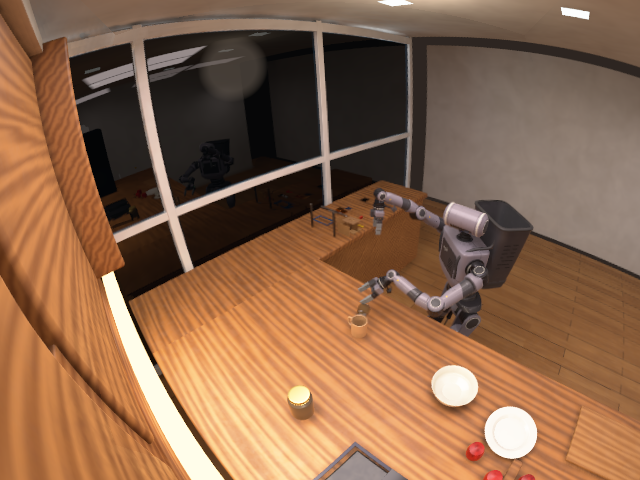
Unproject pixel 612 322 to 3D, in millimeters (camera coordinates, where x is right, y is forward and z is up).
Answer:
(3324, 2203, -938)

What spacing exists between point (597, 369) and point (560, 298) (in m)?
1.06

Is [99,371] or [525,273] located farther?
[525,273]

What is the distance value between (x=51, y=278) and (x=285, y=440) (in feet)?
3.46

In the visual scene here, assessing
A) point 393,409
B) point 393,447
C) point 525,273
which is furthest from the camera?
point 525,273

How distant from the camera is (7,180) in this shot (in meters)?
0.28

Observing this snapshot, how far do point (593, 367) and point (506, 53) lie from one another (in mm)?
4103

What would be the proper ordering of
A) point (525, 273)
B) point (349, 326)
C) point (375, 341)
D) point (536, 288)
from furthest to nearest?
point (525, 273) > point (536, 288) > point (349, 326) > point (375, 341)

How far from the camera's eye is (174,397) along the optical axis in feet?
6.90

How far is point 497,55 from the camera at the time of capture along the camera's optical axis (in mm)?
3300

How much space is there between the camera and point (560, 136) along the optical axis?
3.14 metres

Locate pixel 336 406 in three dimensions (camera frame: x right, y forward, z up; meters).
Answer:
(0.072, 1.184, -0.726)

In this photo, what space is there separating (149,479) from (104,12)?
71.81 inches

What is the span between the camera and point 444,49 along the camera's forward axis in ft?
12.61

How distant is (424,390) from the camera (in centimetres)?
120.6

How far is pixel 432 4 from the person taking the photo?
1572 mm

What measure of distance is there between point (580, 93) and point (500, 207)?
122.22 inches

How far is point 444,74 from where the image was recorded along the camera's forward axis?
4.06m

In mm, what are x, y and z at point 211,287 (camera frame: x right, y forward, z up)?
(-740, 1960, -324)

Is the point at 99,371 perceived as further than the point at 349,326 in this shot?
No

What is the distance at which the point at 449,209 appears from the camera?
151.2 centimetres

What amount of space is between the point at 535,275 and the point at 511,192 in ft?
5.14

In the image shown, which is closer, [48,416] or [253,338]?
[48,416]
